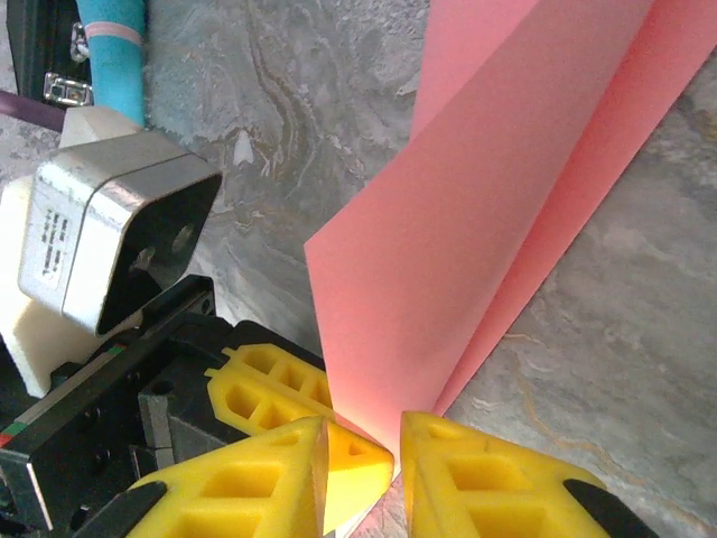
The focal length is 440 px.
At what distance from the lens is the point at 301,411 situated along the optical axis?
0.439 ft

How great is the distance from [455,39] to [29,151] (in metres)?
0.69

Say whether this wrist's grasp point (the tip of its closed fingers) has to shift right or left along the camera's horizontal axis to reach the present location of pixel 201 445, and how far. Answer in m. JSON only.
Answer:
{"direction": "left", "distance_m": 0.044}

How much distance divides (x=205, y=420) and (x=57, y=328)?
0.05m

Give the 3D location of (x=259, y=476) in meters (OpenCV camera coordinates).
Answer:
(-0.017, 0.034, 0.072)

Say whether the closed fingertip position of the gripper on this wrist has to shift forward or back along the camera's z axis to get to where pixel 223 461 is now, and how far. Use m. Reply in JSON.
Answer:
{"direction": "back", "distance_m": 0.022}

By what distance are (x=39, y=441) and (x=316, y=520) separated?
71 mm

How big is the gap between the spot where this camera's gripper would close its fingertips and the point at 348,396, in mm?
41

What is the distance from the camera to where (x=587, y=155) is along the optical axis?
0.320 ft

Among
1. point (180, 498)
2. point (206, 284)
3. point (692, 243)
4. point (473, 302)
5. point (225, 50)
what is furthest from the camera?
point (225, 50)

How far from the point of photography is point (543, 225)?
0.10 meters

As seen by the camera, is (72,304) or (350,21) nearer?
(72,304)

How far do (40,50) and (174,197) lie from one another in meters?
0.42

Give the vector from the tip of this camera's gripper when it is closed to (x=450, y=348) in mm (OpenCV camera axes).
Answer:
(24, -13, 29)

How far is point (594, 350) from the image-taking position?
10.1 centimetres

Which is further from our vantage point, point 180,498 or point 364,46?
point 364,46

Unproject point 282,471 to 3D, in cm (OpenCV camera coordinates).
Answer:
(-1.2, 3.2, 6.8)

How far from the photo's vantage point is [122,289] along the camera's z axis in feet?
0.34

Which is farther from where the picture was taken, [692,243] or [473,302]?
[473,302]

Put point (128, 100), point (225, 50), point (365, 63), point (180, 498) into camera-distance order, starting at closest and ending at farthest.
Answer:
point (180, 498) → point (365, 63) → point (225, 50) → point (128, 100)

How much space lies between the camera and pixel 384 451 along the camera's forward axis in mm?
138

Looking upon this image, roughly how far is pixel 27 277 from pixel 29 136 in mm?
660

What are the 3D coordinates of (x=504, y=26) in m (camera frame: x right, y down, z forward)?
(0.038, -0.064, 0.114)

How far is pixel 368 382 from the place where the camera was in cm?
13.0

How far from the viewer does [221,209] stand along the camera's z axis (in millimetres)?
248

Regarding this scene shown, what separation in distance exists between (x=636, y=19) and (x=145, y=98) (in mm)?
344

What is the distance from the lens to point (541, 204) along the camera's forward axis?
0.342ft
